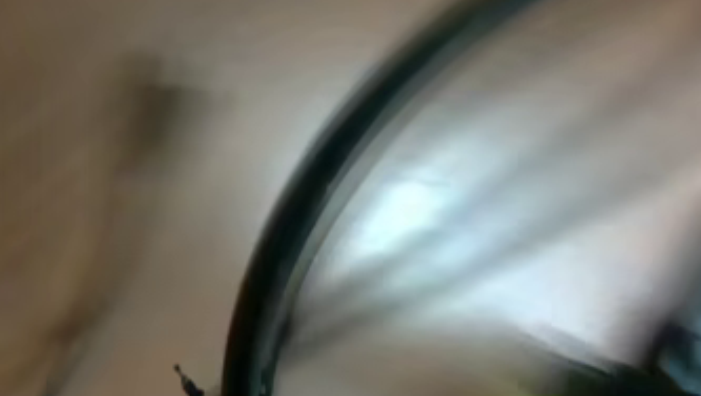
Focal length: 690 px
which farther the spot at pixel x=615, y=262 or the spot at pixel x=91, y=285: the spot at pixel x=615, y=262
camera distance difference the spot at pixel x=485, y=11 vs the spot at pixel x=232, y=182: 8.9 centimeters
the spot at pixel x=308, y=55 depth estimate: 30.4 centimeters
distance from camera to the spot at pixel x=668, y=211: 48.8 centimeters
